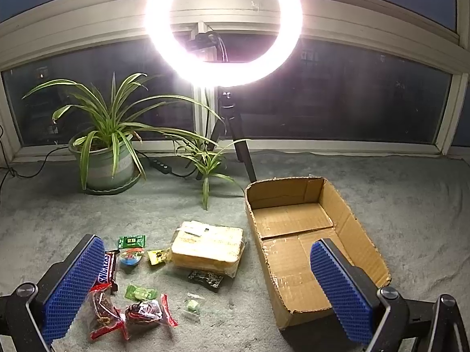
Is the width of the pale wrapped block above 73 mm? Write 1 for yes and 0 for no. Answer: 1
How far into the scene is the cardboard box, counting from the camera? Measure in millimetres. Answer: approx. 413 mm
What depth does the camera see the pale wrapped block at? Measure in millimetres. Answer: approx. 356 mm
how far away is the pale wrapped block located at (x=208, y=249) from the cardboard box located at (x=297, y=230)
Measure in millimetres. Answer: approx. 169 mm
